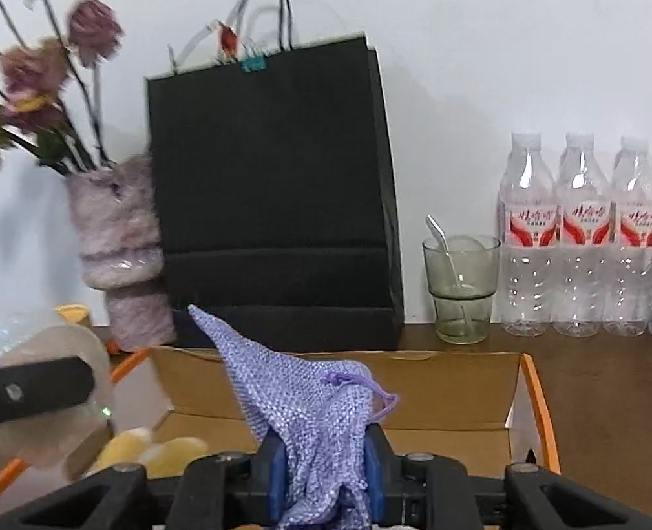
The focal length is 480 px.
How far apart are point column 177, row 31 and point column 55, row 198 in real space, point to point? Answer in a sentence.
A string stretched from point column 177, row 31 to point column 55, row 198 would measure 0.337 meters.
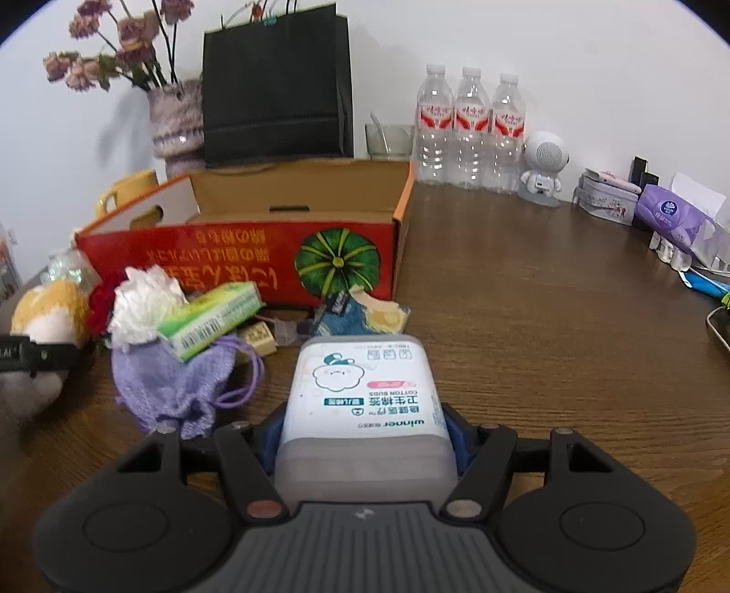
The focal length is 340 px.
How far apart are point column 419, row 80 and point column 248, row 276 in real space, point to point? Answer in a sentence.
A string stretched from point column 419, row 80 to point column 248, row 276 would measure 0.505 meters.
